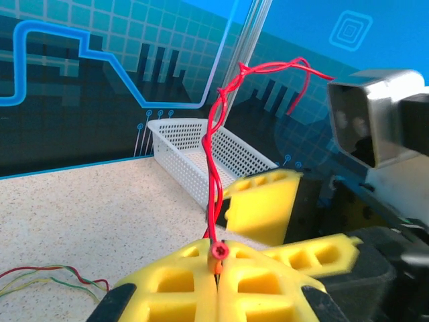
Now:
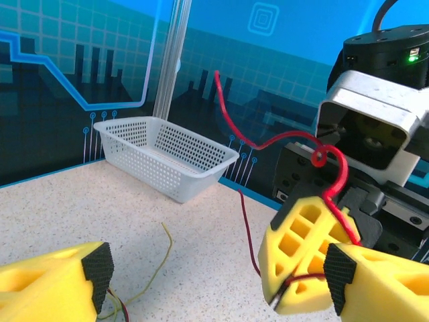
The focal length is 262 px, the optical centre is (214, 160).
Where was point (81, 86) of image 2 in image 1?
[141, 84]
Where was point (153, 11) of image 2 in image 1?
[227, 12]
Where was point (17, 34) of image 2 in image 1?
[87, 32]
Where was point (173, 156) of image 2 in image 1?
[222, 165]
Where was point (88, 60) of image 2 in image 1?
[152, 59]
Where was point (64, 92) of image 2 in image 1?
[124, 88]
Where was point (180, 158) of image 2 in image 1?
[229, 168]
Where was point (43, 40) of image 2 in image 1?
[110, 38]
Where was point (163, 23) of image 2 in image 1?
[236, 25]
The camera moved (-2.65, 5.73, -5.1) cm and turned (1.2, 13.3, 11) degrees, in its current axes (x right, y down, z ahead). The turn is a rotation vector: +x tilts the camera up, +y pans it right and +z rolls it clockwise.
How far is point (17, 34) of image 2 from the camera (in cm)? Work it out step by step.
Match in image 1: (87, 32)
Lens distortion: small
With the camera's turn undone = (87, 32) rotated by (-1.2, -13.3, -11) degrees = (-24, 55)
Shift in x = -24 - 17 = -41 px
Pixels from centre = -24 - 214 = -238 px
Depth = (focal length · move right - pixels from centre · move ahead) / shift = (262 · (-2.65) - (-238) · (-5.1)) / (-41) = (-694.3 - 1213.8) / (-41) = -1908.1 / (-41) = 46.5 cm
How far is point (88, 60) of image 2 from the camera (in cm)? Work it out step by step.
Match in image 1: (152, 59)
Lens distortion: small
With the camera's turn undone = (152, 59) rotated by (-1.2, -13.3, -11) degrees = (64, 77)
Shift in x = 64 - 88 = -24 px
Pixels from centre = 64 - 214 = -150 px
Depth = (focal length · move right - pixels from centre · move ahead) / shift = (262 · (-2.65) - (-150) · (-5.1)) / (-24) = (-694.3 - 765) / (-24) = -1459.3 / (-24) = 60.8 cm
